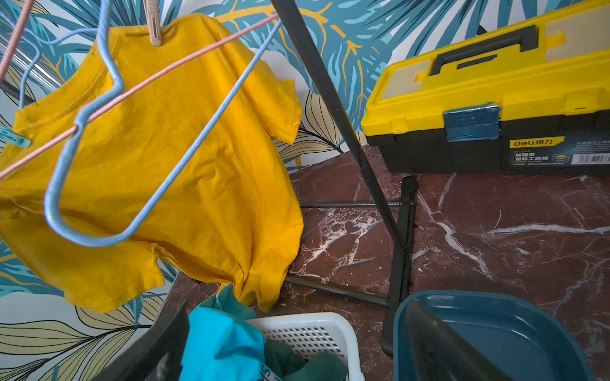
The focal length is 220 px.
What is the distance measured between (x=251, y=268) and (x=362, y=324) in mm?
298

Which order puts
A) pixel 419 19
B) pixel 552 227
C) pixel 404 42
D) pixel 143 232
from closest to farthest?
1. pixel 552 227
2. pixel 143 232
3. pixel 419 19
4. pixel 404 42

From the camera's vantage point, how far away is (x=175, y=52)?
0.331 metres

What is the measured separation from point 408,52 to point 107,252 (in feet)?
2.349

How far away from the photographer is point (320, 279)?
18.45 inches

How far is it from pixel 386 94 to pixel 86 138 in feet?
1.646

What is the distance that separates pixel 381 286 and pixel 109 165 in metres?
0.488

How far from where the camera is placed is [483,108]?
0.322 meters

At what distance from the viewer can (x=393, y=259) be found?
1.313 feet

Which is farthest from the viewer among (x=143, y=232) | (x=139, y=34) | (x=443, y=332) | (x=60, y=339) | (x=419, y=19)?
(x=60, y=339)

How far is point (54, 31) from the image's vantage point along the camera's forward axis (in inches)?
21.82

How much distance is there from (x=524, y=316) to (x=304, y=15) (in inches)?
23.57

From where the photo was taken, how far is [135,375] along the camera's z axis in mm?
63

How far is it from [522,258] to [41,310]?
100.4 cm

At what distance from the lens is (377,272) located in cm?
41.5

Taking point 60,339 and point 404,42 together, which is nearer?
point 404,42

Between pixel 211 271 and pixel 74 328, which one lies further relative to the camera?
pixel 74 328

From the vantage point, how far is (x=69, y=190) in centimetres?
31.6

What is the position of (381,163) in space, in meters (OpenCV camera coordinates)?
(0.197, -0.066, 0.580)

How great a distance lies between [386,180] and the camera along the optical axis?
21.25 inches

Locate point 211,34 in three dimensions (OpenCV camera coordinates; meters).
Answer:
(-0.149, -0.229, 0.341)

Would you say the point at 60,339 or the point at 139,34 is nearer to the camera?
the point at 139,34

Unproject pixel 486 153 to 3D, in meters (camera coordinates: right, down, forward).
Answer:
(0.305, -0.058, 0.384)
